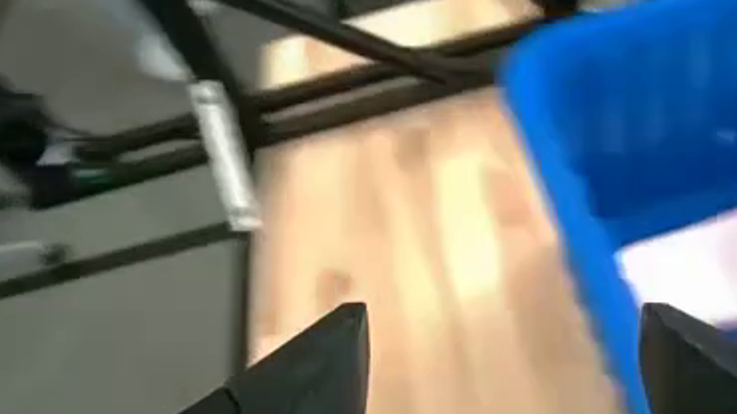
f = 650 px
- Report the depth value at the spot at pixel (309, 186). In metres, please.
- ~0.702 metres
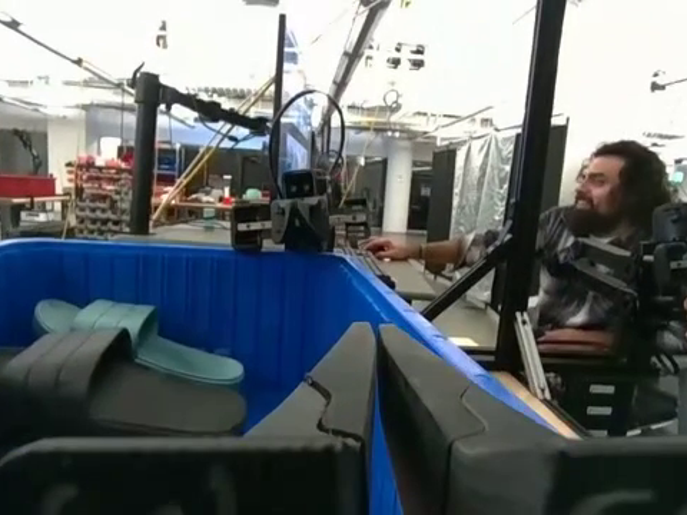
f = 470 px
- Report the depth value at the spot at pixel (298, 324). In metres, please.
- ~0.637 metres
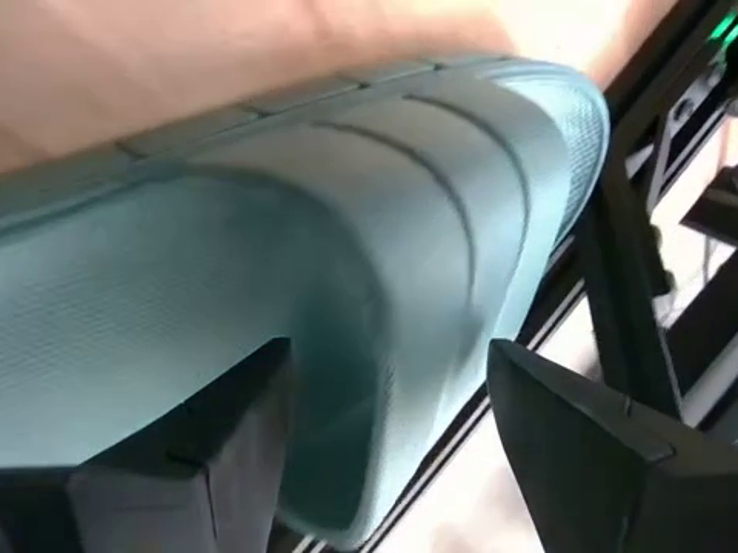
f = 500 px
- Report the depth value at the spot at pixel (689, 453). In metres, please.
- ~0.063 metres
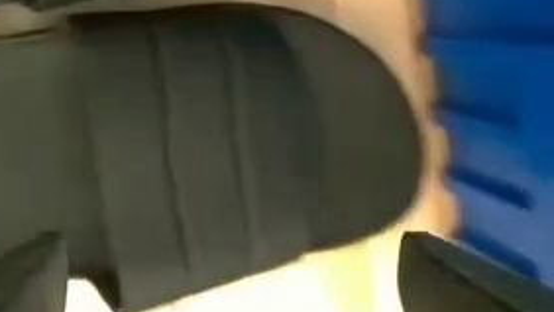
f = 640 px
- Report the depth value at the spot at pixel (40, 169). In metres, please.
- ~0.229 metres
